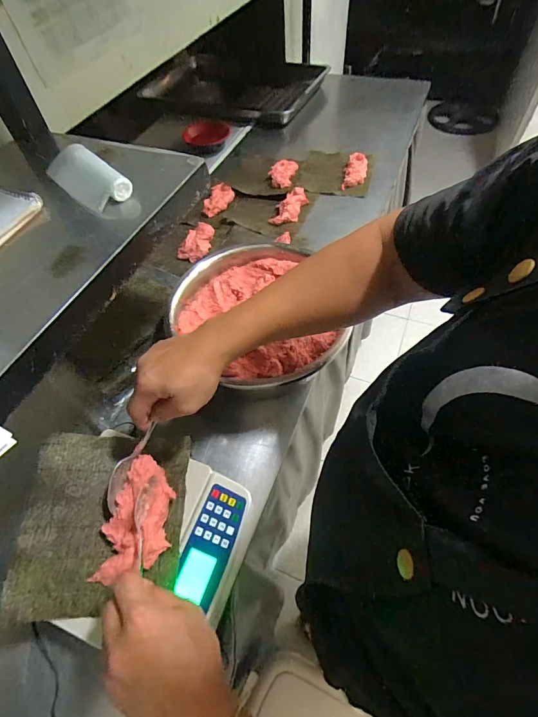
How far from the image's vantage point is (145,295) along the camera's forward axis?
67.0cm

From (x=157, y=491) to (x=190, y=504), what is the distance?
4.6 cm

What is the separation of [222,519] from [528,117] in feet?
7.397

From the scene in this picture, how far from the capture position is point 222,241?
2.684ft

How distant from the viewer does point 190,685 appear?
11.07 inches

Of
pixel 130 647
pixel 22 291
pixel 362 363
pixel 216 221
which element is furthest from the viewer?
pixel 362 363

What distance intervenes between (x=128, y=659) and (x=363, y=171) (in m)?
1.040

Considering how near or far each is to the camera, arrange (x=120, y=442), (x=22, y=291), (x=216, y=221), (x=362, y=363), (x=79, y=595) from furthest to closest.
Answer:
1. (x=362, y=363)
2. (x=216, y=221)
3. (x=120, y=442)
4. (x=79, y=595)
5. (x=22, y=291)

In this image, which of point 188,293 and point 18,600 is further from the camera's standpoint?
point 188,293

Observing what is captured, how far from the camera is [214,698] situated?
277 mm

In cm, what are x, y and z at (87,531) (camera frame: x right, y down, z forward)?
(-21.5, 20.5, 42.5)

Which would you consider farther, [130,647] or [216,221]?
[216,221]

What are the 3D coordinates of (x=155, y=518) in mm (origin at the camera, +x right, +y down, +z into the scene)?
(-132, 187, 418)

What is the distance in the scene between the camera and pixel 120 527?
1.363 ft

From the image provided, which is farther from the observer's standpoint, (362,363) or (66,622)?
(362,363)

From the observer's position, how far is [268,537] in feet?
2.431

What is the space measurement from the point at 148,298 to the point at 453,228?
0.517 metres

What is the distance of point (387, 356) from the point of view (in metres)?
1.470

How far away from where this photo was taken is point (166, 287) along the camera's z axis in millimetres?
702

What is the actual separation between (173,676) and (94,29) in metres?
0.942

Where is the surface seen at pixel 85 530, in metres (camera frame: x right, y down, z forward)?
(-0.217, 0.204, 0.424)

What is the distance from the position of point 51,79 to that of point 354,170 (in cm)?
66.6

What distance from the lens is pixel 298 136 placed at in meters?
1.160
